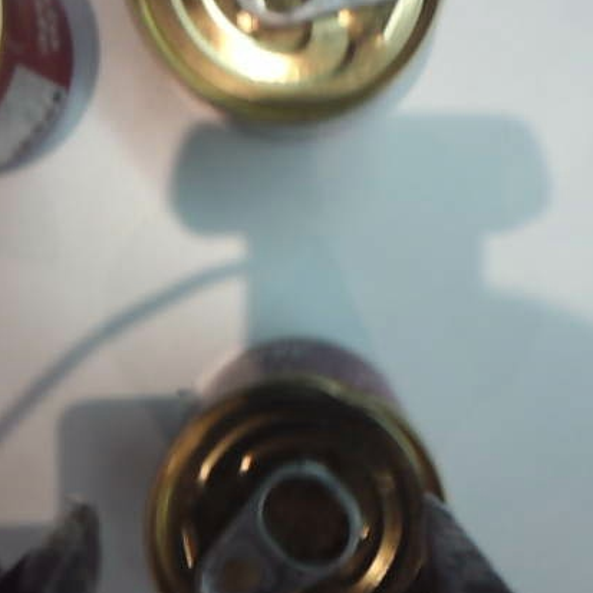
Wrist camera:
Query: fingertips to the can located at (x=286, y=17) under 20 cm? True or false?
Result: true
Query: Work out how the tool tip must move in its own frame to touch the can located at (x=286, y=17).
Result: 0.1 cm right, 5.9 cm up, 5.1 cm forward
